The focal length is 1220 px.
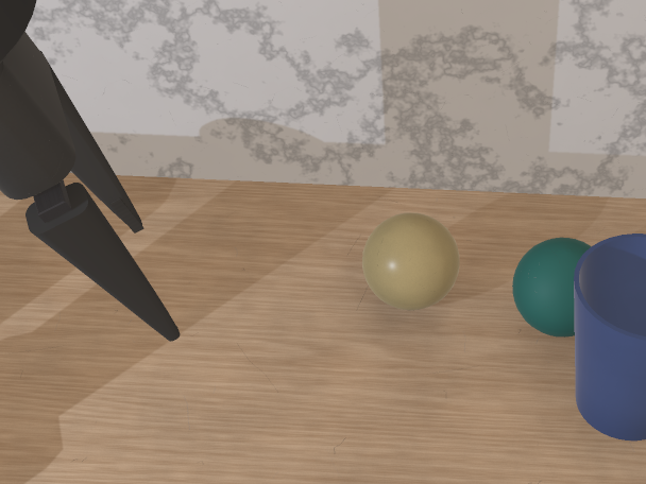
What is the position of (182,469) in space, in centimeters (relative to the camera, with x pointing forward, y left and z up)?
(74.9, 8.6, -13.9)

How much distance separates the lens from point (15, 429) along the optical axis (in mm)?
775

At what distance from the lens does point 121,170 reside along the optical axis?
1.160 meters

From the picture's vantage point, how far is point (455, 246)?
0.821 meters

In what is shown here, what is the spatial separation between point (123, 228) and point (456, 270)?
25.7 cm

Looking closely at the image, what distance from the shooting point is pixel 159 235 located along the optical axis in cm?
90.8

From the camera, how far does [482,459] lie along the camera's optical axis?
75.0cm

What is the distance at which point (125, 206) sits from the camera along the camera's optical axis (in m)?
0.581

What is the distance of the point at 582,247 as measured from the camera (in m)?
0.794

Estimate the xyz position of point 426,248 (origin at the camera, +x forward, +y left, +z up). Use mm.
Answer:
(802, -68, -5)

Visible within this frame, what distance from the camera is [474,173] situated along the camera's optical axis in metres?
1.124

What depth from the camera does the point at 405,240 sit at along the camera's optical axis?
0.804 m

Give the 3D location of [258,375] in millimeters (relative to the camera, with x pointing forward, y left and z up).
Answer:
(804, 42, -87)
